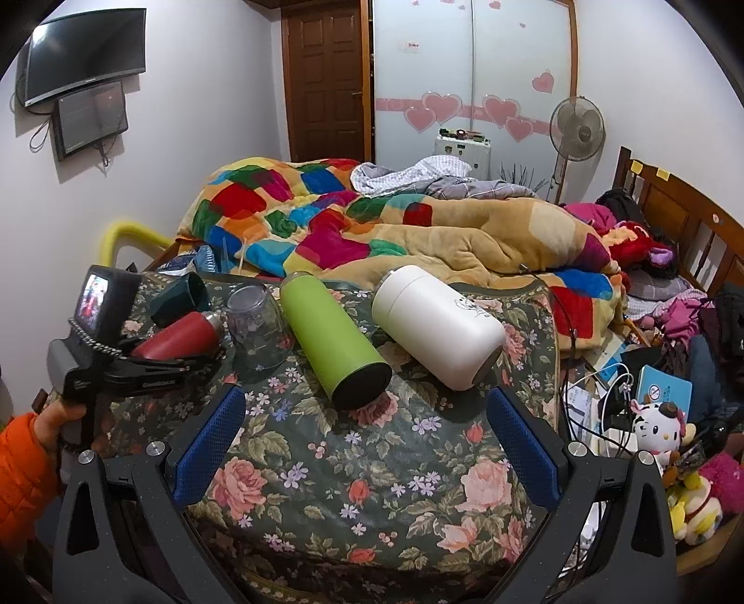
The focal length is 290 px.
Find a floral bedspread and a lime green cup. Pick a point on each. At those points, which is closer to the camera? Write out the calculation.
Floral bedspread: pixel (399, 498), depth ≈ 21.4 cm
Lime green cup: pixel (349, 368), depth ≈ 24.6 cm
Compare the depths: 21.4 < 24.6
Closer: floral bedspread
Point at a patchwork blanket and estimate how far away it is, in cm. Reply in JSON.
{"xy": [277, 214], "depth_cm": 82.3}
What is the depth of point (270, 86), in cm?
208.0
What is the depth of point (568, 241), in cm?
54.4
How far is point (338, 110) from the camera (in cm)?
226.1
